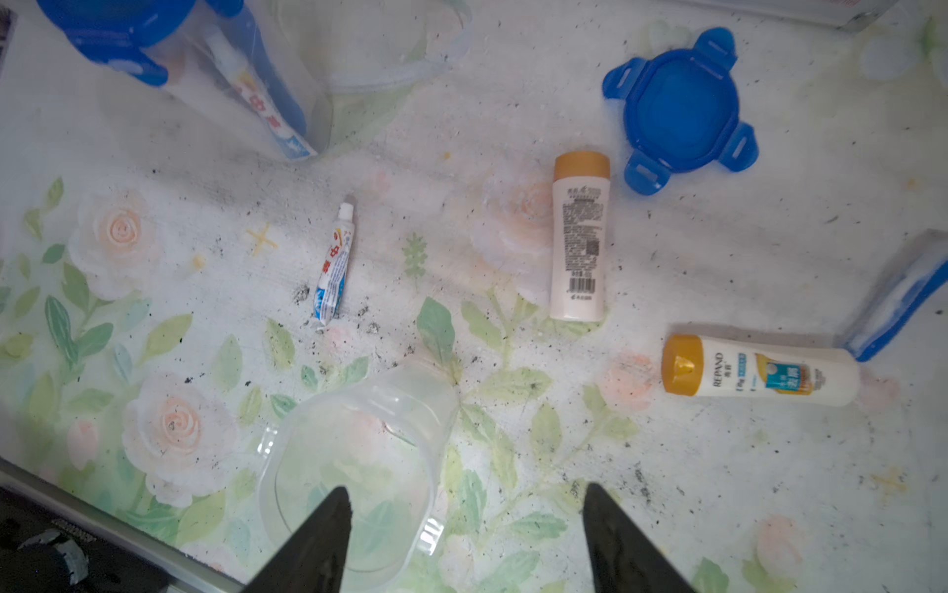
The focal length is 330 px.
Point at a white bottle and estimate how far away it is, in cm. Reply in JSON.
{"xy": [580, 174], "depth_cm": 25.2}
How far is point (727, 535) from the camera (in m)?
0.26
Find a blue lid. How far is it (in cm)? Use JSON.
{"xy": [686, 128], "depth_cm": 26.2}
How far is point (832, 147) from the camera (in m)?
0.26
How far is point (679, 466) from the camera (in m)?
0.27
